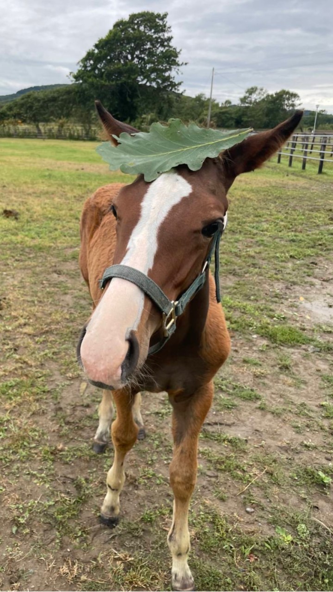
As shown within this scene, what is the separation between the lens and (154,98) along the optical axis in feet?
166

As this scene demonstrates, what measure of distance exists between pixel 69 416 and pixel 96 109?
2.53m

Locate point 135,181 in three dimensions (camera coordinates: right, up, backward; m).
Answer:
(-0.14, 0.54, -1.79)

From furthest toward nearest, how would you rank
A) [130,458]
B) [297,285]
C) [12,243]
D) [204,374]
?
[12,243] > [297,285] > [130,458] > [204,374]

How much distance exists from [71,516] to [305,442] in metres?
1.94

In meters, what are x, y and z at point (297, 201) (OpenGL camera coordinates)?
(4.04, 2.92, -11.73)

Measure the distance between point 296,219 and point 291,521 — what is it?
8.10 meters

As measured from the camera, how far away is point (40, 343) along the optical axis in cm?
442

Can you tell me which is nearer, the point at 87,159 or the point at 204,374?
the point at 204,374

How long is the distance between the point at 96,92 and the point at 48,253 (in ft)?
167

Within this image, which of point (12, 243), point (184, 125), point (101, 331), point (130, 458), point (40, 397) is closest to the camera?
point (101, 331)

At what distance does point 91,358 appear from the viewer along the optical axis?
1279 mm

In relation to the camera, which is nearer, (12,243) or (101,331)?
(101,331)

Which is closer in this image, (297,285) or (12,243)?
(297,285)

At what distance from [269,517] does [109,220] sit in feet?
8.49

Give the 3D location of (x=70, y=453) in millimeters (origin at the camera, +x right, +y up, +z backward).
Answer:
(-769, -1266, -3047)

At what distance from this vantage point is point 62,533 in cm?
245

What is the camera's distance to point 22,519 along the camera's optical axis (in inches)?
98.7

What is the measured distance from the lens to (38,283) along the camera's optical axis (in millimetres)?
5891

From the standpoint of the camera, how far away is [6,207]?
9.86 metres

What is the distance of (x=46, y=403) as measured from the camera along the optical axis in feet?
11.7

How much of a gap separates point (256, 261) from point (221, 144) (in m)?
5.33

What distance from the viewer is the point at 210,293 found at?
2.57 metres
